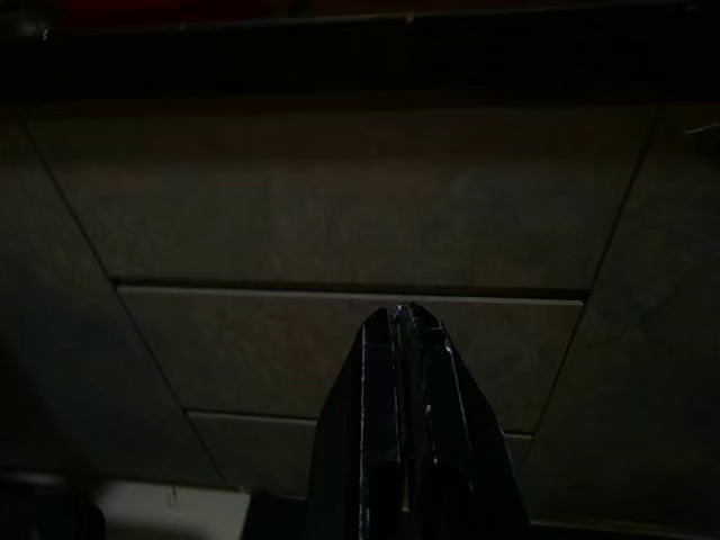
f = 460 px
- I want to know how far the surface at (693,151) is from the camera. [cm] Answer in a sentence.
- In camera coordinates, the surface at (693,151) has a depth of 32.2 centimeters.
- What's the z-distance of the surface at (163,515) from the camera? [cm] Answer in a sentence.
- Along the camera's viewing axis, the surface at (163,515) is 83.3 centimeters out.
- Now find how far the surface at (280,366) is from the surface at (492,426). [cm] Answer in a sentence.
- The straight-line distance between the surface at (492,426) and the surface at (280,366) is 50.4 centimeters.
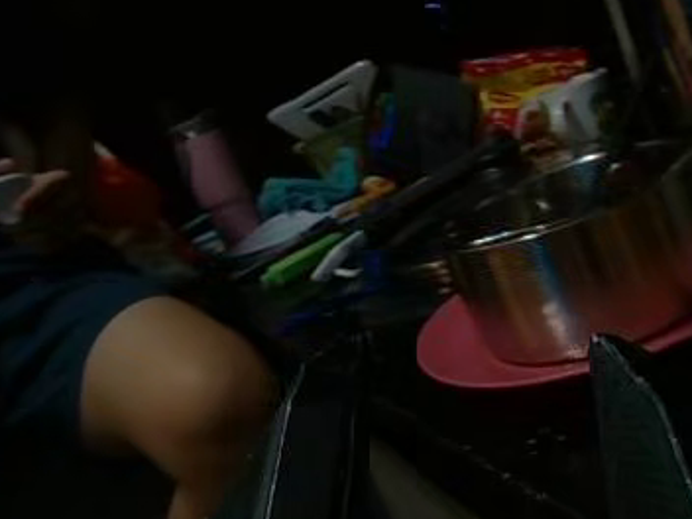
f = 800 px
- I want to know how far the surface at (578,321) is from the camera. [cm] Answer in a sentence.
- In camera coordinates, the surface at (578,321) has a depth of 36.3 centimeters.
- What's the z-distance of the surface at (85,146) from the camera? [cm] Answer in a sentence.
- Along the camera's viewing axis, the surface at (85,146) is 102.6 centimeters out.
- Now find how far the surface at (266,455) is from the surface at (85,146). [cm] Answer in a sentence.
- The straight-line distance between the surface at (85,146) and the surface at (266,455) is 101.1 centimeters.
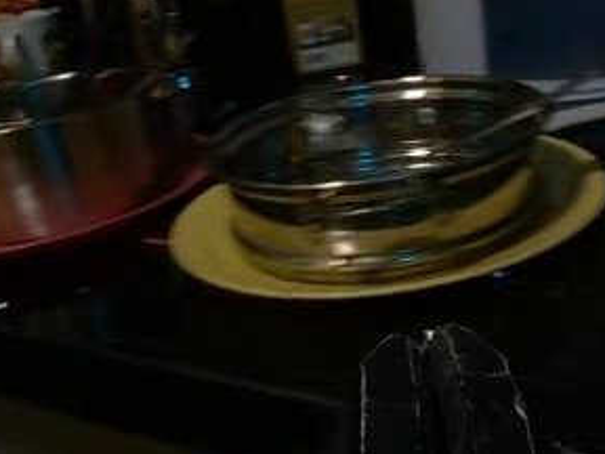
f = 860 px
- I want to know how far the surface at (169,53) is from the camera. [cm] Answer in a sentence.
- In camera coordinates, the surface at (169,53) has a depth of 74.5 centimeters.
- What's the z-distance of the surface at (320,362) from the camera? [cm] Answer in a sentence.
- Along the camera's viewing axis, the surface at (320,362) is 32.9 centimeters out.
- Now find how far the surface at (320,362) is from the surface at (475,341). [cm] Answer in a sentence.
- The straight-line distance between the surface at (475,341) and the surface at (320,362) is 23.8 centimeters.
